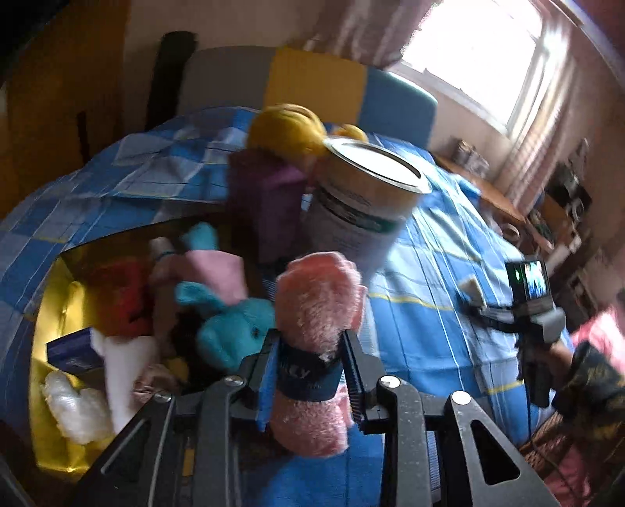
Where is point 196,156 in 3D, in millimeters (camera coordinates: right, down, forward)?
(-271, -277, 478)

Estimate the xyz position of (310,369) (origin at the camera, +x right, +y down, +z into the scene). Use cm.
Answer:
(0.0, 5.0, 11.6)

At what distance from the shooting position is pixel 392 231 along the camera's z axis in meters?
0.25

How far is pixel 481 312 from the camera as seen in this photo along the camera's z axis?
0.977 ft

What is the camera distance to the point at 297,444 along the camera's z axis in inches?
4.61

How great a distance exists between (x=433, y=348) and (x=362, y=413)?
0.27 metres

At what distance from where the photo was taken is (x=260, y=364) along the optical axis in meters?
0.09

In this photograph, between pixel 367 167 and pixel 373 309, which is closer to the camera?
pixel 367 167

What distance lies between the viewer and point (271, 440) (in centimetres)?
17.1

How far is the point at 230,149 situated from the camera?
50.1 centimetres

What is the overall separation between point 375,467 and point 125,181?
65.3 cm

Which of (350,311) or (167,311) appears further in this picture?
(167,311)

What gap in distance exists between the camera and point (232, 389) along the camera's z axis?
2.81 inches

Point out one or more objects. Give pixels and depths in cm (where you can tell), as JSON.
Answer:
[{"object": "yellow-lined box", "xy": [50, 304]}, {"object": "rolled fluffy pink cloth", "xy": [318, 312], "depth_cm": 11.6}, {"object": "teal plush", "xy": [234, 331], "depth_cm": 16.8}, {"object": "large white tin can", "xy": [359, 210], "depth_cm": 22.5}]

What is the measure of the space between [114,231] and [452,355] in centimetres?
55.7

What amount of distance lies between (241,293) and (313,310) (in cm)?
10.6

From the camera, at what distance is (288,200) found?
0.26 m

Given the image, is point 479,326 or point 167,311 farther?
point 479,326
